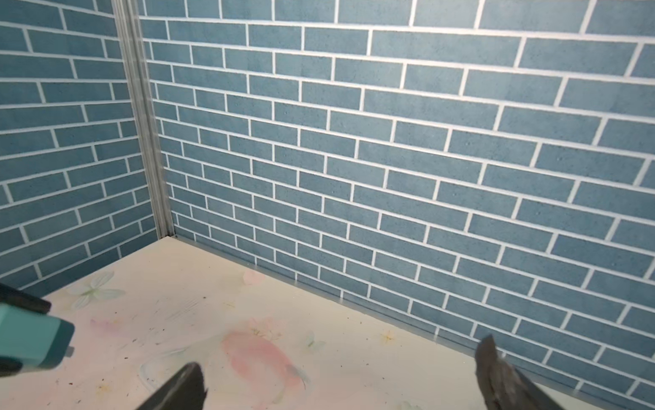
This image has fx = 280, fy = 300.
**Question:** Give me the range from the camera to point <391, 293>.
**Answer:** 59.9 centimetres

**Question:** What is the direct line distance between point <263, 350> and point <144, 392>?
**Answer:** 18.4 centimetres

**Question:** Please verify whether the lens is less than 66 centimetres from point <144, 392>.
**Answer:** yes

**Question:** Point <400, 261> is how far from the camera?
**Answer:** 56.6 centimetres

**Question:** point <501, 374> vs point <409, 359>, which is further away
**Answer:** point <409, 359>

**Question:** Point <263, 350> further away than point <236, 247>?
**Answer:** no

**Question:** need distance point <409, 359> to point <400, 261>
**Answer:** 16.8 centimetres

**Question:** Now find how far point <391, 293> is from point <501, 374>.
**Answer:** 54.0 centimetres

